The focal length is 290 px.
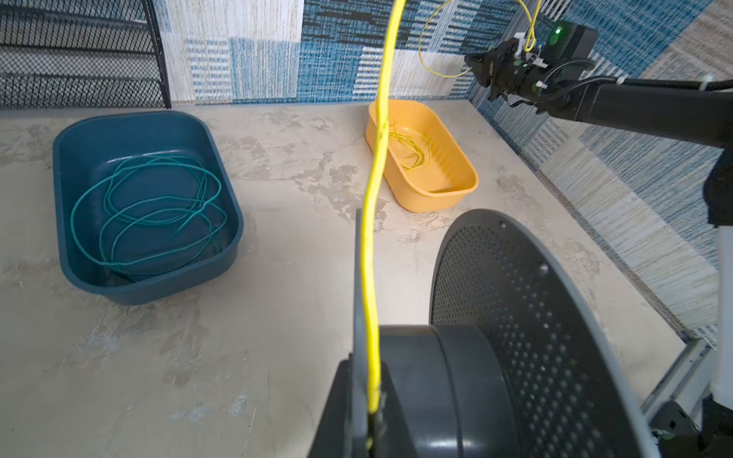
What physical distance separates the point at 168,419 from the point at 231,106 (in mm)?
487

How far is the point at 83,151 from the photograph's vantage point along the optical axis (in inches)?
14.33

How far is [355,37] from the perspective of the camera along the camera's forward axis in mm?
586

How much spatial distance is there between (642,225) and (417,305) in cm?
55.9

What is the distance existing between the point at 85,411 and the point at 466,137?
2.594ft

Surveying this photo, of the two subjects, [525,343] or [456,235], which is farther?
[456,235]

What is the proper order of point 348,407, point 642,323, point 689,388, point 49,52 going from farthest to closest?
point 642,323 → point 689,388 → point 49,52 → point 348,407

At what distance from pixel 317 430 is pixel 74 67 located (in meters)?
0.591

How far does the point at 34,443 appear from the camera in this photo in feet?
0.835

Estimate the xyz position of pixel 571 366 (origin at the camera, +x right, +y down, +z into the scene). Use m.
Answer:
(0.059, 0.037, 0.086)

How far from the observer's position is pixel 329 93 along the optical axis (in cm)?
65.7

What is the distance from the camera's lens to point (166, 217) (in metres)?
0.385

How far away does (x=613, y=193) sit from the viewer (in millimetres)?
647

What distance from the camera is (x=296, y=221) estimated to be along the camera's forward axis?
1.461 ft

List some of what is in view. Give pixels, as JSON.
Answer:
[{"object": "coiled green cable", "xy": [149, 214]}]

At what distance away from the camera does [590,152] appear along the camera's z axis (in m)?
0.667

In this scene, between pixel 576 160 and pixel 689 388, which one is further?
pixel 576 160

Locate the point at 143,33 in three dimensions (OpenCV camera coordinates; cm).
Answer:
(-32.8, -27.0, 40.8)
